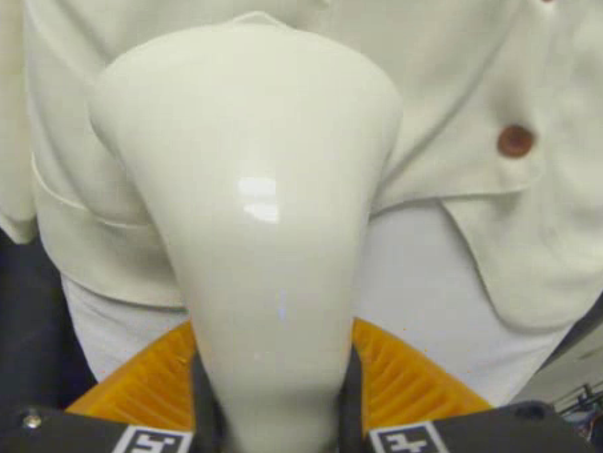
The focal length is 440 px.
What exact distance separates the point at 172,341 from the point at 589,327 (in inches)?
13.79

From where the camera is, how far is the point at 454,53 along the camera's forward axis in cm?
15.1

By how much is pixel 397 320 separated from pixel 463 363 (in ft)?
0.263

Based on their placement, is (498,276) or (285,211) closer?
(285,211)

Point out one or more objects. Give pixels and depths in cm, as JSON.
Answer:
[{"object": "white underlayer", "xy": [415, 288], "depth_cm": 23.0}, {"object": "glossy cream garment steamer", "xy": [256, 208], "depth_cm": 11.2}]

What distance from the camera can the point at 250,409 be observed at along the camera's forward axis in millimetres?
111

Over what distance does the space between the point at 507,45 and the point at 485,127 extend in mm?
41

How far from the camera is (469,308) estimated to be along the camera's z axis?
24.1 cm

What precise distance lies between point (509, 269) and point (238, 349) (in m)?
0.169

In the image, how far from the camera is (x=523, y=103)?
16.3 cm

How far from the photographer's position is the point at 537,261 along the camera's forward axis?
217 millimetres

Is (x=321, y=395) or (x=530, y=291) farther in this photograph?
(x=530, y=291)

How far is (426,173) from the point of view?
0.614ft

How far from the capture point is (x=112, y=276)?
215 millimetres

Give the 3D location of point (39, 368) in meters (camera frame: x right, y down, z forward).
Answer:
(-0.325, 0.227, 0.460)

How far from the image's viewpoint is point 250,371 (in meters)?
0.111

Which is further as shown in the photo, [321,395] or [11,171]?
[11,171]

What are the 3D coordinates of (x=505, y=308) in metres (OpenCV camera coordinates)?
(0.121, 0.061, 0.239)
